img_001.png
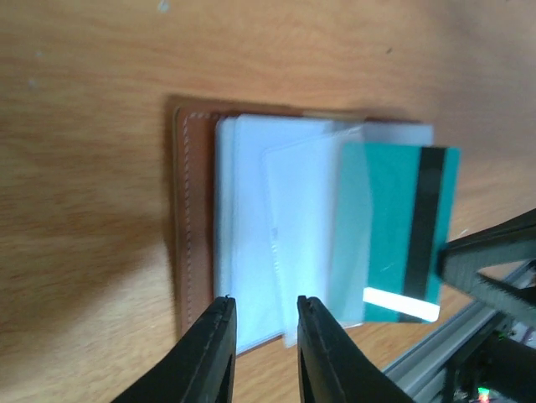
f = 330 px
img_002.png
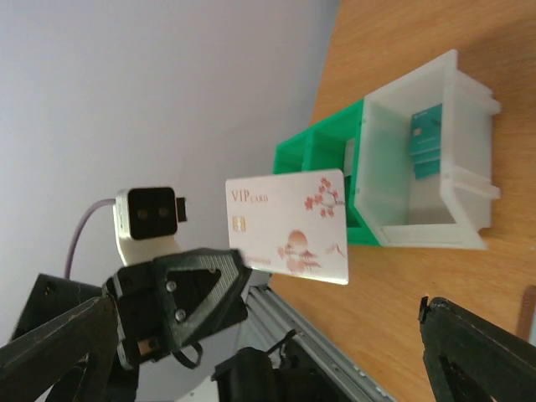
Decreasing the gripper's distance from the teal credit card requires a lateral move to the right.
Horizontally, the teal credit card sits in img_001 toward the right.
